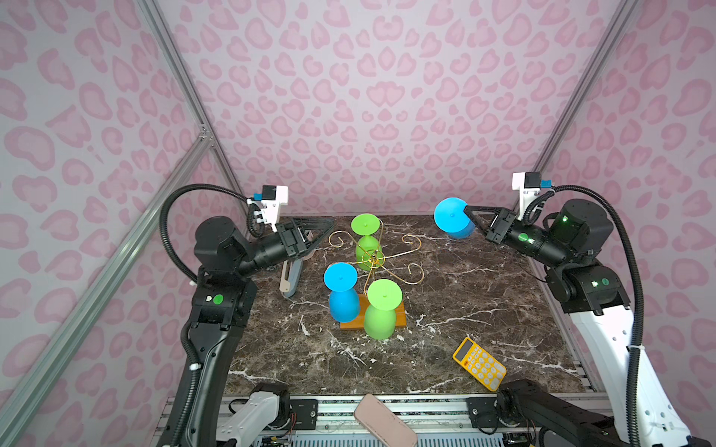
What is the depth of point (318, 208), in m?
1.242
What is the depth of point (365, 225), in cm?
73.4
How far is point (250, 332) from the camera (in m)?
0.905
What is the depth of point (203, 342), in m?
0.407
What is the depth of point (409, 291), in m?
0.989
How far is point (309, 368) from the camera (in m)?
0.832
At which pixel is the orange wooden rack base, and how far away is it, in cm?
(400, 314), 91.8 cm
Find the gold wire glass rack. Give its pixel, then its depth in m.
(376, 258), 0.687 m
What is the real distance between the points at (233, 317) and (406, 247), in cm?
78.4
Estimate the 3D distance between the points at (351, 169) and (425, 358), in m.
0.718
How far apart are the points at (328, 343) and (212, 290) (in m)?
0.514
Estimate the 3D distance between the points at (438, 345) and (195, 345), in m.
0.683
